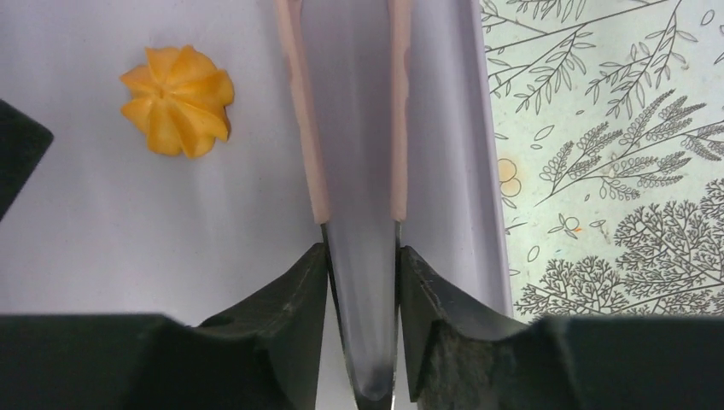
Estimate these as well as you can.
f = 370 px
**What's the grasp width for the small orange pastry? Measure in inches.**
1.6 in

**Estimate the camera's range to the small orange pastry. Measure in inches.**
5.4 in

